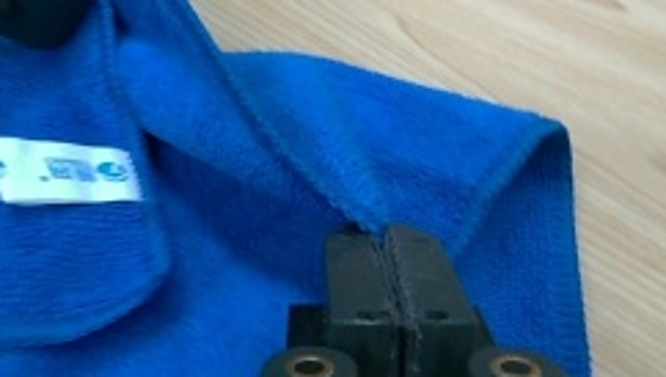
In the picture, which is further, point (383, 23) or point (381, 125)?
point (383, 23)

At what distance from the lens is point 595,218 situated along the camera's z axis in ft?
0.528

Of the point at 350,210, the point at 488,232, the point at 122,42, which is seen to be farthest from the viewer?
the point at 122,42

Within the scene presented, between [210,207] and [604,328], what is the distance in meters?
0.101

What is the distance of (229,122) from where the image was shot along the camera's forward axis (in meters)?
0.141

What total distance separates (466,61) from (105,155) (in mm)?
113

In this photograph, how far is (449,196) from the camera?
0.132 meters

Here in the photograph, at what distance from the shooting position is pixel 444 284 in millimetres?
85

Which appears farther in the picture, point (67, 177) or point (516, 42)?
point (516, 42)

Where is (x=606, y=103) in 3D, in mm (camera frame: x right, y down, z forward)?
(83, -25, 184)

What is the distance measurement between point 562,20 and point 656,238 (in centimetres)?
8.4

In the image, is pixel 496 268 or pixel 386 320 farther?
pixel 496 268

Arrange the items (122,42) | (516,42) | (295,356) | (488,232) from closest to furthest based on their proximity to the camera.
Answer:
(295,356) < (488,232) < (122,42) < (516,42)

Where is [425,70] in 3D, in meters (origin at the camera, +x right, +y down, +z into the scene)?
(0.029, -0.037, 0.194)

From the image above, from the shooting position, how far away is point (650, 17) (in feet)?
0.670

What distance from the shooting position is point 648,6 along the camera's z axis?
207mm

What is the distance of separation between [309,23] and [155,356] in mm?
126

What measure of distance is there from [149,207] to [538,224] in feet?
0.321

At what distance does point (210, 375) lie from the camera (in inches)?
4.89

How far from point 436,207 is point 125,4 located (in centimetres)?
10.8

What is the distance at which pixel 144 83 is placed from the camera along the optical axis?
163 mm

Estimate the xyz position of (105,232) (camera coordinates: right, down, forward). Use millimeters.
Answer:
(-56, 11, 146)

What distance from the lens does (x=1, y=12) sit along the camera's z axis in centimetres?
16.0
